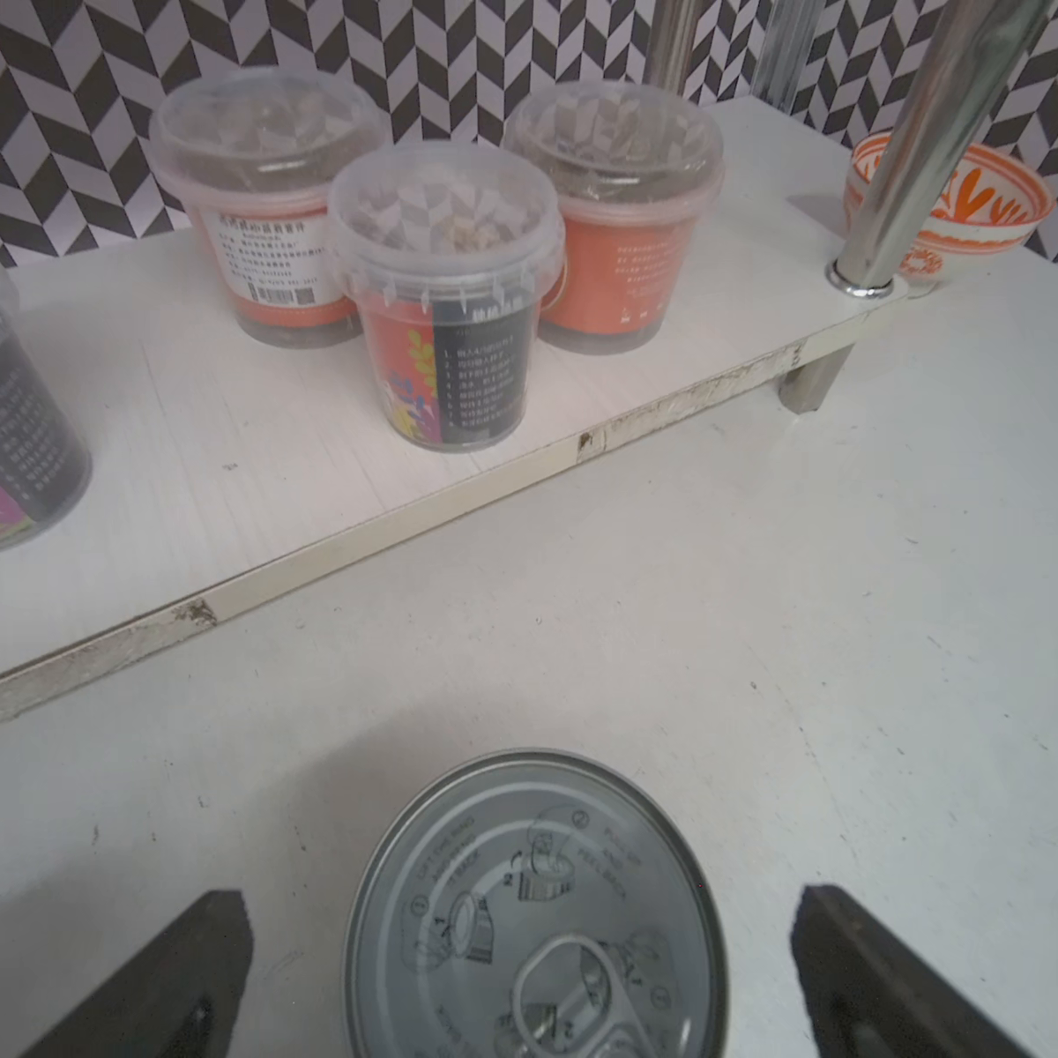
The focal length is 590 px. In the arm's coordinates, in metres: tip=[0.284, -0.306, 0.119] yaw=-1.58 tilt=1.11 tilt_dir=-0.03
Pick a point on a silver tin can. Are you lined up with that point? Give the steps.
Silver tin can: at (535, 879)
Spot straight below the gripper: (485, 923)
Gap right in the picture: about 0.011 m
Gap up in the picture: about 0.008 m
Picture right, in the arm's axes = (cos(yaw), sin(yaw)) = (cos(-1.58), sin(-1.58)) = (-0.009, -1.000)
Picture up, in the arm's axes = (-sin(yaw), cos(yaw)) = (1.000, -0.009)
Move = gap right * picture right + gap up * picture up = 0.011 * (-0.009, -1.000) + 0.008 * (1.000, -0.009) = (0.008, -0.011) m
Target = tip + move = (0.284, -0.306) + (0.008, -0.011) = (0.292, -0.317) m
Distance to move = sqrt(0.008^2 + (-0.011)^2) = 0.014 m
Lined up (within 0.02 m)? 0.014 < 0.02, so yes
